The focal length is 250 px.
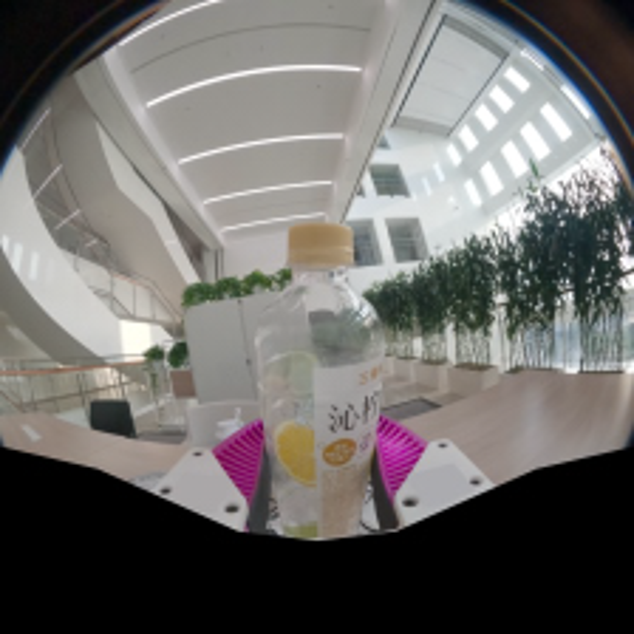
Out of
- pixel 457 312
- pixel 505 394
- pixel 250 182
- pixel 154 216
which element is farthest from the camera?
pixel 250 182

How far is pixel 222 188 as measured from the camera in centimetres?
648.5

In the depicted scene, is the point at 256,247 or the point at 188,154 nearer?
the point at 188,154

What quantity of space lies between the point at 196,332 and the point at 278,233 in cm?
757.8

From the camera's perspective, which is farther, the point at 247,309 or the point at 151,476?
the point at 247,309

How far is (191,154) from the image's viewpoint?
15.345 feet

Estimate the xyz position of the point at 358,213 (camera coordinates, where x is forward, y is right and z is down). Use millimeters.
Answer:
(8820, 1554, -3885)

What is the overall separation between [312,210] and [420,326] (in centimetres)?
685.3

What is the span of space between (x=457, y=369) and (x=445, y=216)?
6.987 metres

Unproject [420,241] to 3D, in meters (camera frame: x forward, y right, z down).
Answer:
(8.433, 3.852, -2.754)

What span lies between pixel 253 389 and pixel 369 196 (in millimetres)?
8426

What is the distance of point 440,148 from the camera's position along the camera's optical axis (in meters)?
7.126

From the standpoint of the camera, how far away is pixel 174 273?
21.752 feet

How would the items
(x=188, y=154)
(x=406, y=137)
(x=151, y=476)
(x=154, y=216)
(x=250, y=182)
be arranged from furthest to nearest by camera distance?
(x=406, y=137), (x=250, y=182), (x=154, y=216), (x=188, y=154), (x=151, y=476)

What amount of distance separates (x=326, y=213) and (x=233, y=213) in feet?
11.638

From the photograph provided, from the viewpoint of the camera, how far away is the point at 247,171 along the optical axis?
19.722ft

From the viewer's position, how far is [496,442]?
46.8cm

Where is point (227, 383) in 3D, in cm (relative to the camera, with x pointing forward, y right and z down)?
(286.7, -111.2, 84.4)

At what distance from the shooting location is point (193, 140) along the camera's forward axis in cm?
424.1

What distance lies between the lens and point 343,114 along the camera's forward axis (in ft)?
14.307

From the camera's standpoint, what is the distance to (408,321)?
13.035 feet

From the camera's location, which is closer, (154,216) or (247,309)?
(247,309)

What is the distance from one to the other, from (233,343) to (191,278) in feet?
18.548
